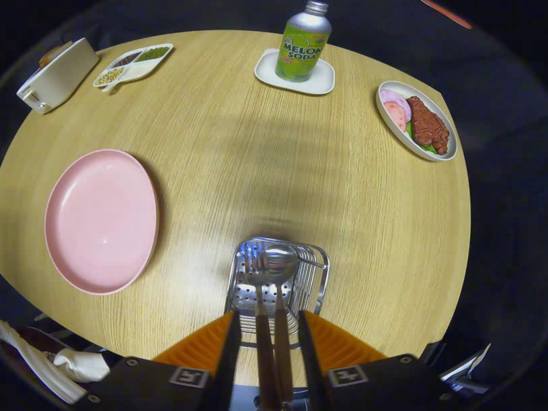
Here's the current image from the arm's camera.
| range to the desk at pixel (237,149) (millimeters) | 279 |
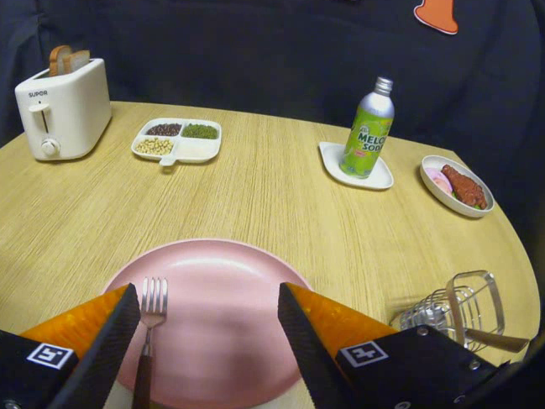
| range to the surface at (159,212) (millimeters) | 331 |
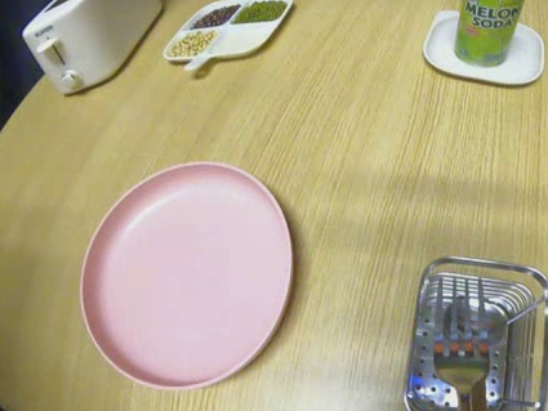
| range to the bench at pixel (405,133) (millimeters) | 377 |
